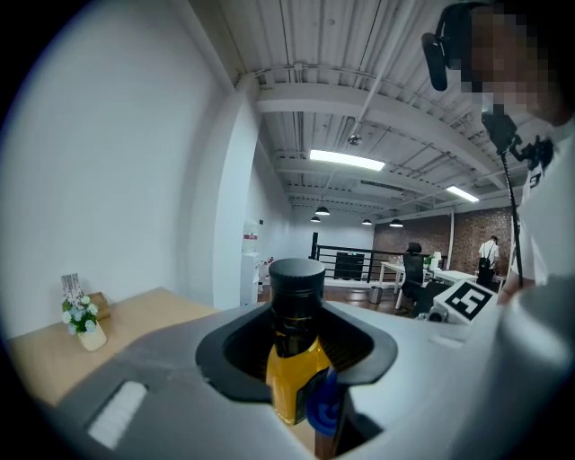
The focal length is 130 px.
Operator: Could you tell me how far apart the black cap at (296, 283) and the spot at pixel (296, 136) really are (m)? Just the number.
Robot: 2.69
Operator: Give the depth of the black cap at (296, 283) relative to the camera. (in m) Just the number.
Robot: 0.08
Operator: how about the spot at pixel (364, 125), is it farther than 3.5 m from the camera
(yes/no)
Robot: No.
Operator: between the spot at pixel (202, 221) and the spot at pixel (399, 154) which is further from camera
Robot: spot at pixel (399, 154)
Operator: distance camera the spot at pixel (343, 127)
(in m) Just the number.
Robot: 1.74
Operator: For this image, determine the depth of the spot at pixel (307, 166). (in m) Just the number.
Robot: 2.84
